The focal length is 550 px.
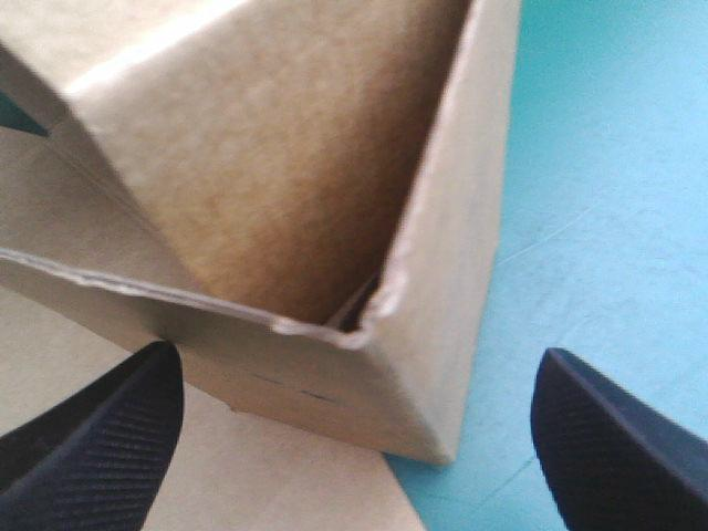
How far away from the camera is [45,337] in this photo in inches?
11.51

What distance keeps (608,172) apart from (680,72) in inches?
2.91

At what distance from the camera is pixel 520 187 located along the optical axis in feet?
0.92

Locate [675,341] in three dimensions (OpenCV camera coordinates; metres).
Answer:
(0.137, 0.043, 0.234)

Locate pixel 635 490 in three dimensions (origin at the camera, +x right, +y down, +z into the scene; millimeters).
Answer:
(42, 38, 82)

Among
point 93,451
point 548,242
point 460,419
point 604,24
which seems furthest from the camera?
point 604,24

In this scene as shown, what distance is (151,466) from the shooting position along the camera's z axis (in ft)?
0.35

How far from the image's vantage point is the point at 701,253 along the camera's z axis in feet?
0.81

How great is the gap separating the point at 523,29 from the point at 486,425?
230 mm

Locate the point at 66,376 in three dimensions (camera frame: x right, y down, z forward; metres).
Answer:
(-0.145, 0.070, 0.280)

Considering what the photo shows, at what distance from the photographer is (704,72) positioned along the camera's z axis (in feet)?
0.95

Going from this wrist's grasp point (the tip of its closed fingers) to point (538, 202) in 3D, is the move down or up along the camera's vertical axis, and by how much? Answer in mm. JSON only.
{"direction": "up", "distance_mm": 50}

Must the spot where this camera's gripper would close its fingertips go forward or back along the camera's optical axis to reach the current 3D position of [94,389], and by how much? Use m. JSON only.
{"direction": "back", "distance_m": 0.027}

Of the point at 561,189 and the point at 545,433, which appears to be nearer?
the point at 545,433

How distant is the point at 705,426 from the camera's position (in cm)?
21.8

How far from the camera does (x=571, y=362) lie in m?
0.11

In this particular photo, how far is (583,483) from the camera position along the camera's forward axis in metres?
0.10

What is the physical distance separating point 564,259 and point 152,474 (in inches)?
8.25

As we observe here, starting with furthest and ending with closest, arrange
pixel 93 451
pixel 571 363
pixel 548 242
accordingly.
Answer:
pixel 548 242
pixel 571 363
pixel 93 451

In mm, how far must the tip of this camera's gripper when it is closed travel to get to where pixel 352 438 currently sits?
105

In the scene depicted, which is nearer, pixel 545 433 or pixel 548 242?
pixel 545 433

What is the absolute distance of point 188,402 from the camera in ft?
0.86

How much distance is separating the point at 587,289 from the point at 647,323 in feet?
0.09

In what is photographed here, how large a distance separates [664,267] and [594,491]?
18.5 centimetres

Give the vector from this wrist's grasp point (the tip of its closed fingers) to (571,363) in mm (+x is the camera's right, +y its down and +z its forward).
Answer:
(42, -8, -13)

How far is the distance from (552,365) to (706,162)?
0.21 meters
